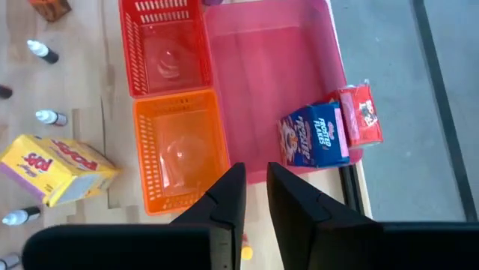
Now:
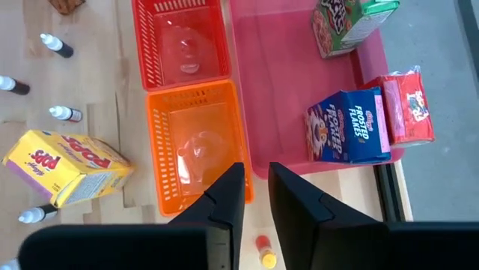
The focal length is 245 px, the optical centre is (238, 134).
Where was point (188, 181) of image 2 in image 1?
[171, 182]
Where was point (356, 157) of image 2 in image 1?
[321, 162]
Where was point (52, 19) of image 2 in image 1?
[37, 26]
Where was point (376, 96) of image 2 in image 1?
[336, 109]
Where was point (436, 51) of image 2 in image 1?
[399, 64]
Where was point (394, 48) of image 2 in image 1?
[363, 59]
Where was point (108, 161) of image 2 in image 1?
[95, 164]
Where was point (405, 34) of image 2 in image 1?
[372, 47]
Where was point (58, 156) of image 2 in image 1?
[51, 159]
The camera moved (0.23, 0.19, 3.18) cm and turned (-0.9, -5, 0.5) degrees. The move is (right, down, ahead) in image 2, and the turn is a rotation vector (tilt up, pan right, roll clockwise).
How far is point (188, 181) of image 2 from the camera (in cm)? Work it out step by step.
Same point in image 1: (171, 182)
Lens distortion: small
Corrected for the turn = (171, 182) rotated by (0.9, 5, -0.5) degrees = (194, 178)
Disparity in x = 194 − 188 = 6 px, too small to triangulate
Estimated depth ≈ 34.3 cm
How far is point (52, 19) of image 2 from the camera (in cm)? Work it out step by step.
Same point in image 1: (37, 26)
Lens distortion: small
Corrected for the turn = (37, 26) rotated by (0.9, 5, -0.5) degrees = (68, 30)
Disparity in x = 68 − 52 = 16 px
Pixels from centre = 68 − 238 = -170 px
Depth = (focal length × move right − pixels from centre × move ahead) / disparity = (245 × 0.23 − (-170) × 3.18) / 16 = (56.35 − (-540.6)) / 16 = 596.95 / 16 = 37.3 cm
